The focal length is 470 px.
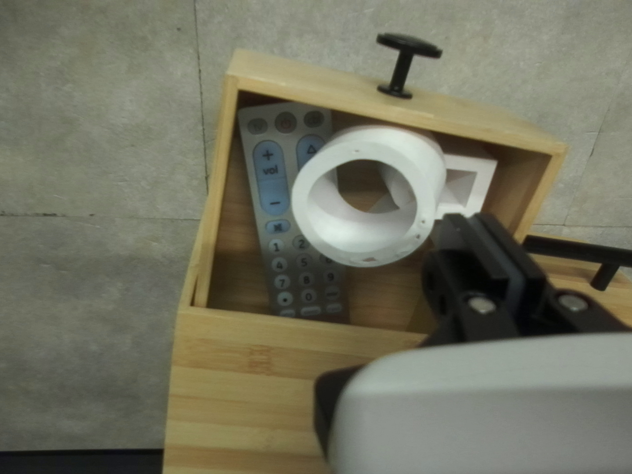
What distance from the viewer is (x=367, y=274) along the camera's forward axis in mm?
311

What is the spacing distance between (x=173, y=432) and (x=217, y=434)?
27 millimetres

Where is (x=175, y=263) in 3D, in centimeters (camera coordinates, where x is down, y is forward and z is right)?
(2.4, 41.6, -12.5)

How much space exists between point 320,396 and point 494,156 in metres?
0.201

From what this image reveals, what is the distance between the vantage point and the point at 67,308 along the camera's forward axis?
0.437m

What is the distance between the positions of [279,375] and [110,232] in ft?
0.713

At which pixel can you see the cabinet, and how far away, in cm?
(260, 377), 26.4 cm

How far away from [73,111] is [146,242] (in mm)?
119

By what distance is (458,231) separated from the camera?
0.142 metres

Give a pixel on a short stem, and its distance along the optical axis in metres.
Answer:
(402, 72), 0.221 metres

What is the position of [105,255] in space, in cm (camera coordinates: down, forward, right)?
(1.6, 40.8, -18.4)

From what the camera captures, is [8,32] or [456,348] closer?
[456,348]

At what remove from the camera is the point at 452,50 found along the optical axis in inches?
13.10

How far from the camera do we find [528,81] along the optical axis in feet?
1.141

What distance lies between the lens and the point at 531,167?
0.232 metres

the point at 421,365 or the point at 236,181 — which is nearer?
the point at 421,365

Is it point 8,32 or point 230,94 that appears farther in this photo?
point 8,32

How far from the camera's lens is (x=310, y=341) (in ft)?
0.830

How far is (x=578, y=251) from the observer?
31.2 cm
